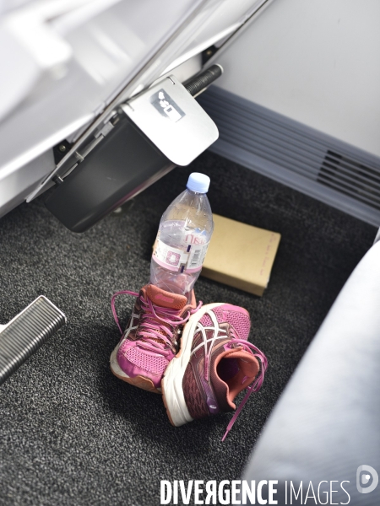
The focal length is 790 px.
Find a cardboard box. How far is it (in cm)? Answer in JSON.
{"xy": [241, 255], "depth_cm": 139.6}
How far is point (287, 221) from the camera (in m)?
1.509
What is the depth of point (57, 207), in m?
1.131
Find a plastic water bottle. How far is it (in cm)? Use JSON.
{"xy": [183, 239], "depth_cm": 126.2}
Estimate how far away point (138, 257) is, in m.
1.379
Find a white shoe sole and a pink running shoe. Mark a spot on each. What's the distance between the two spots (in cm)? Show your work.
White shoe sole: at (179, 372), depth: about 114.9 cm
Pink running shoe: at (212, 366), depth: about 111.6 cm
Offset in the image plane: about 4.9 cm
Depth offset = 114.9 - 111.6 = 3.3 cm
Distance = sqrt(offset in the image plane^2 + depth offset^2) = sqrt(4.9^2 + 3.3^2) = 5.9 cm
